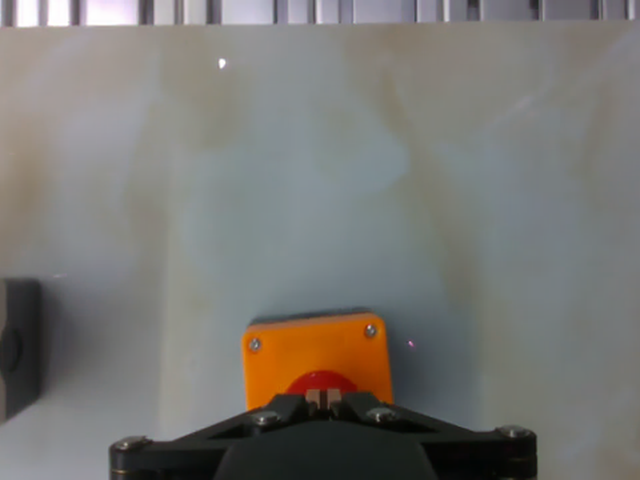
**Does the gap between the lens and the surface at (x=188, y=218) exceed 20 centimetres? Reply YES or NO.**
YES

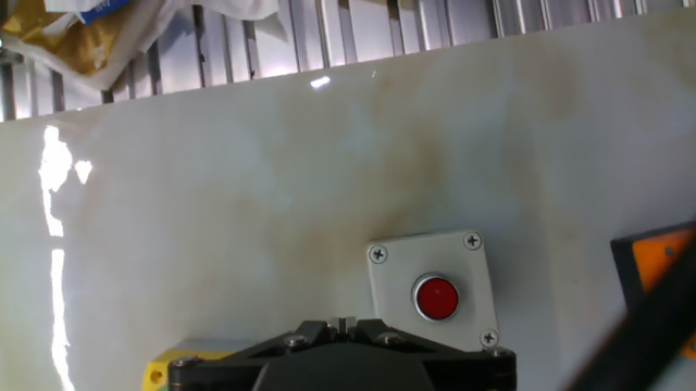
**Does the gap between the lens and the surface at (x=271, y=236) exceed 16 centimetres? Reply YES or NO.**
YES

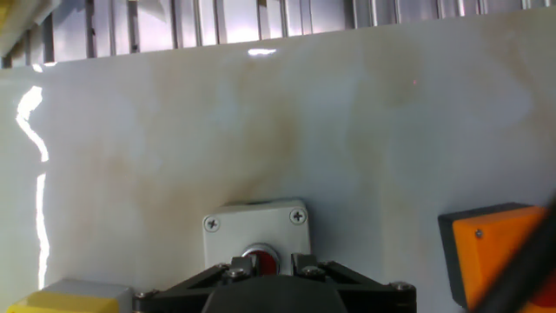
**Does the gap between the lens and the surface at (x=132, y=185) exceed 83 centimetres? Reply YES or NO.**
NO

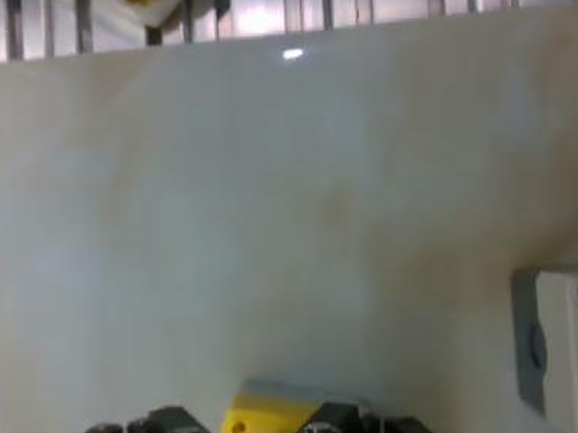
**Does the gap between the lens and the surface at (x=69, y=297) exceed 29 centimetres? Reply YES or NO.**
YES

